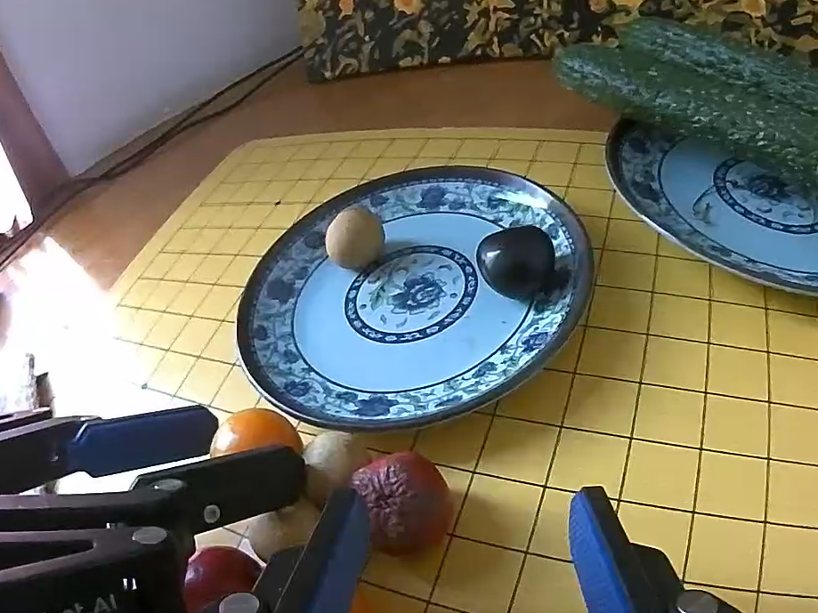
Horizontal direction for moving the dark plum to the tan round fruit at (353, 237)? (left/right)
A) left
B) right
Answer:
A) left
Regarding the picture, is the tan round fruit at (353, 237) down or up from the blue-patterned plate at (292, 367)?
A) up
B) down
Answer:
A) up
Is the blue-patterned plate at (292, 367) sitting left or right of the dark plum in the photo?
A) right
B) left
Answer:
B) left
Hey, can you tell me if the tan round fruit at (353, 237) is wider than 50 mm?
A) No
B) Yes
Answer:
A) No
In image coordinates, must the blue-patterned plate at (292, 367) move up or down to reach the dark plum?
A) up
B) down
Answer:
A) up
